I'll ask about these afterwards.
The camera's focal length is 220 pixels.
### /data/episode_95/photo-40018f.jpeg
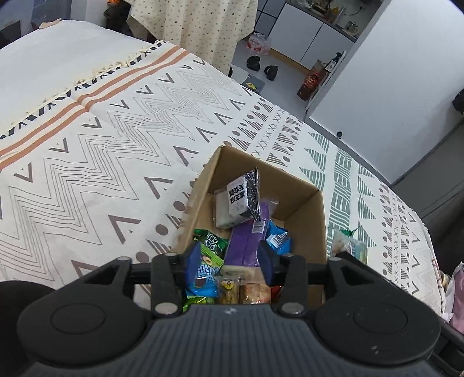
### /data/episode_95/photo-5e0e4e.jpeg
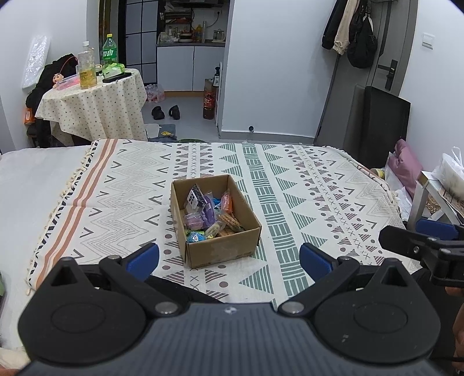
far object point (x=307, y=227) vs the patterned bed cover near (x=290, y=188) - The patterned bed cover near (x=290, y=188).
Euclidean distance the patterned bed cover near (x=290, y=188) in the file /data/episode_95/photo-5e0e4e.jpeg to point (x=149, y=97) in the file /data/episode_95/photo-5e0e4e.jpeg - 240.0 cm.
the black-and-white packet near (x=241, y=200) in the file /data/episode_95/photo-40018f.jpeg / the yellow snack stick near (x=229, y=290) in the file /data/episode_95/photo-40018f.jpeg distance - 10.4 cm.
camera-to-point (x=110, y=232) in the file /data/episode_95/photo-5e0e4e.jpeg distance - 48.9 cm.
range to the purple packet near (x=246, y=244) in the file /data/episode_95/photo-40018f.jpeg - 25.1 cm.
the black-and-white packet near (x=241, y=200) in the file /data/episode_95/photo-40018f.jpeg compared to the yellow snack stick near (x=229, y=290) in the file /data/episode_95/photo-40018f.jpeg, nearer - The yellow snack stick.
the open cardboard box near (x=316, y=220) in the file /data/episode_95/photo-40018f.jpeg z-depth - 26.3 cm.
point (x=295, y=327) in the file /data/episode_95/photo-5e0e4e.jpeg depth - 5.0 cm.
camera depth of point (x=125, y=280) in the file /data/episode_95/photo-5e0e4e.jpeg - 7.2 cm.
